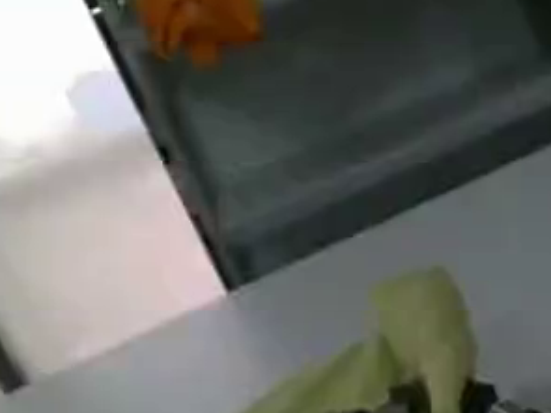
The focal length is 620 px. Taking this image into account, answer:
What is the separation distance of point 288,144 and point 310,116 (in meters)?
0.085

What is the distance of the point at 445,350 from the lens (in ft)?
0.685

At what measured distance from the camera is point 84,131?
5.456ft

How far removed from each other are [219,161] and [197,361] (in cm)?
102.8

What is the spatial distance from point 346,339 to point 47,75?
1.404 m

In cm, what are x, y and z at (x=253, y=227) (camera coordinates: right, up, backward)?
(-3.5, -3.8, -114.1)

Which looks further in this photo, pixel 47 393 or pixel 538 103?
pixel 538 103

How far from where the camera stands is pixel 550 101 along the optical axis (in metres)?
1.155

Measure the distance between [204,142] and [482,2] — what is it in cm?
75.5

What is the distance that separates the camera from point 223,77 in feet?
4.790

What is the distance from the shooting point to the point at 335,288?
0.511m

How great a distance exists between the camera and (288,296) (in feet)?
1.783

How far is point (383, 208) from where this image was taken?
1.518 meters

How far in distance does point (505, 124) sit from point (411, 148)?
0.195 m

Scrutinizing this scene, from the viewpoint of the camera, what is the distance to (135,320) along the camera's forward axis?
5.814 feet

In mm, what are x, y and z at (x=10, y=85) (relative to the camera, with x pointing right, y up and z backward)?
(-614, 285, -1641)

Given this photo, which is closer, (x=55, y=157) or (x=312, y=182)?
(x=312, y=182)

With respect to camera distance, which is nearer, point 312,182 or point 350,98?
point 312,182

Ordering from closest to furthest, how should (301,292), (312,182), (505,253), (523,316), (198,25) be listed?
(523,316)
(505,253)
(301,292)
(198,25)
(312,182)

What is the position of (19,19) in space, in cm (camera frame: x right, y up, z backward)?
(-57.8, 43.0, -160.7)

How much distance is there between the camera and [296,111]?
4.887 ft

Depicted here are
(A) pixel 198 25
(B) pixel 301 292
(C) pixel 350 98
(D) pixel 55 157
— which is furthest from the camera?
(D) pixel 55 157

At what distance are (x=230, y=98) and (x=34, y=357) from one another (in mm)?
899
